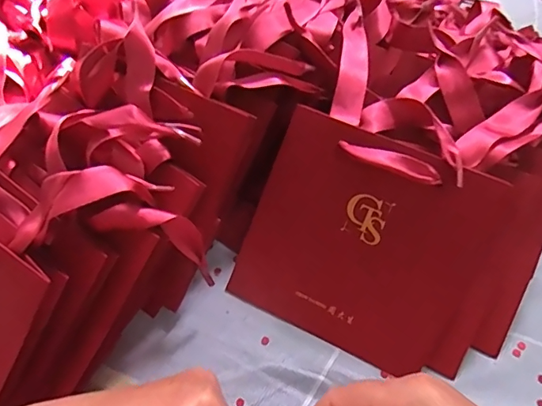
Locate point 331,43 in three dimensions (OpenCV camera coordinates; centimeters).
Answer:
(4.4, -11.6, 33.9)

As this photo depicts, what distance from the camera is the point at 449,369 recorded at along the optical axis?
0.983ft

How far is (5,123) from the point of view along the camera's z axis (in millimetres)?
298

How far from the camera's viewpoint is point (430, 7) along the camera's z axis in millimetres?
381

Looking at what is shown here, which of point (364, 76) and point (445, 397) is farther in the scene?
point (364, 76)

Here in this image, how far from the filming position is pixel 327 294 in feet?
1.01

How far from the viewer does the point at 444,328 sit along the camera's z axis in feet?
0.94

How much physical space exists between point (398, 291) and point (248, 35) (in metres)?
0.20

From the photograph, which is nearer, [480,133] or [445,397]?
[445,397]

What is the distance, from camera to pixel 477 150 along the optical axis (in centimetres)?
27.9

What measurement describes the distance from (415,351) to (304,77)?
19.6 centimetres

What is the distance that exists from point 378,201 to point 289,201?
0.191 ft

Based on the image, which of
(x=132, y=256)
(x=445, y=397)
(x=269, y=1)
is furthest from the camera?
(x=269, y=1)

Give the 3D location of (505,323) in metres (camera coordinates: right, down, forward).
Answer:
(0.153, 0.079, 0.306)

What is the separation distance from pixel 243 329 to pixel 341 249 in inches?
3.35

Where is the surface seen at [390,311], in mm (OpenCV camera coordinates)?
(76, 69, 297)

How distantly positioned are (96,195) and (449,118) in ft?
0.76

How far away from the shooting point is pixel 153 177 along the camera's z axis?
10.99 inches

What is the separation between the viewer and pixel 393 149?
287 mm

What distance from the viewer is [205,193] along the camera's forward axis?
28.8 centimetres

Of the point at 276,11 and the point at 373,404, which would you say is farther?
the point at 276,11

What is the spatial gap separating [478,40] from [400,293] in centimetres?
18.6

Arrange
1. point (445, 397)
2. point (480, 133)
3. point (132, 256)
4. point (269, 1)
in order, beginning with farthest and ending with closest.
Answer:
point (269, 1)
point (480, 133)
point (132, 256)
point (445, 397)
